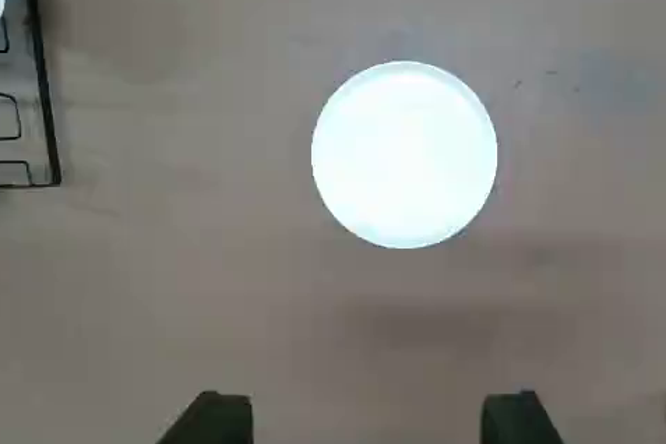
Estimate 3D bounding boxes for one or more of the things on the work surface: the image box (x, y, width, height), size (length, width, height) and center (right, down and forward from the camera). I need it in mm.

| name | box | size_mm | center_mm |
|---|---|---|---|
| white round plate | [311, 61, 186, 188] | [182, 179, 19] | [72, -66, 545] |

